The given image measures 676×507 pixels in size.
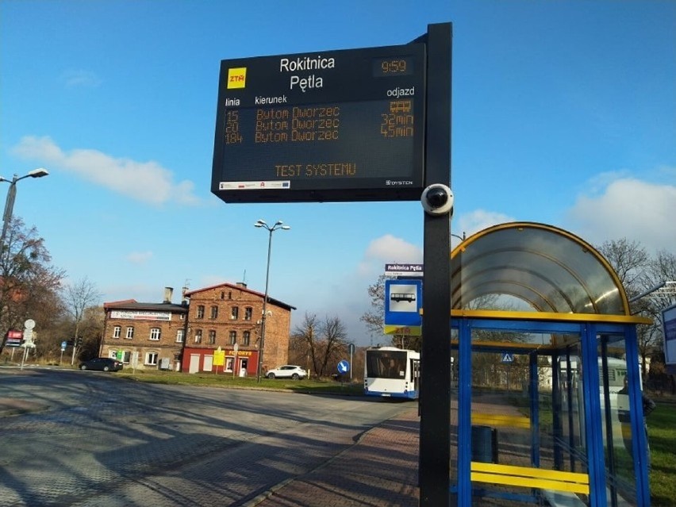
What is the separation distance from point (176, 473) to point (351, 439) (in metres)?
5.97

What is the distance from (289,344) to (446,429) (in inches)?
2586

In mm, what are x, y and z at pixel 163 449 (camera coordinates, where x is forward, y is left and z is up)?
(10656, 3606, -4040)

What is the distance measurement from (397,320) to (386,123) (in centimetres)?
499

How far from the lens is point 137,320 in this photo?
60.8 metres

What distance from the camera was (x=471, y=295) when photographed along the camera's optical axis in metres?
8.09

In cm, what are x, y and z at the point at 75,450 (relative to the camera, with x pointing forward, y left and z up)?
(1011, 513, -385)

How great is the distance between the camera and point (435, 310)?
4891 millimetres

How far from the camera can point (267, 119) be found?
6594 mm

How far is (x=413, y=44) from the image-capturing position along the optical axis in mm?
6090

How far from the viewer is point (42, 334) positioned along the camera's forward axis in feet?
193

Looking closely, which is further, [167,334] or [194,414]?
[167,334]

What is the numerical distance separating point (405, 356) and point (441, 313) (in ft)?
79.5

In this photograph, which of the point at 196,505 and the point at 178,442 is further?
the point at 178,442

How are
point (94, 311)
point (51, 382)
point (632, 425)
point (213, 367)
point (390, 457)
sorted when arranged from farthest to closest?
1. point (94, 311)
2. point (213, 367)
3. point (51, 382)
4. point (390, 457)
5. point (632, 425)

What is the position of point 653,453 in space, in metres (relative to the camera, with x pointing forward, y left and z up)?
(11.73, -7.15, -4.54)

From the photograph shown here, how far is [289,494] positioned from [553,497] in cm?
346

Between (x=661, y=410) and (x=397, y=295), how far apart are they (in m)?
24.6

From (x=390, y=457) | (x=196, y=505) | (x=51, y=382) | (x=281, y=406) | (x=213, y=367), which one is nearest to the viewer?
(x=196, y=505)

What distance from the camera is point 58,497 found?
22.1ft

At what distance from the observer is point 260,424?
51.4 ft

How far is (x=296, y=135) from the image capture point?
6359mm

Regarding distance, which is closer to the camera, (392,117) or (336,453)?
(392,117)
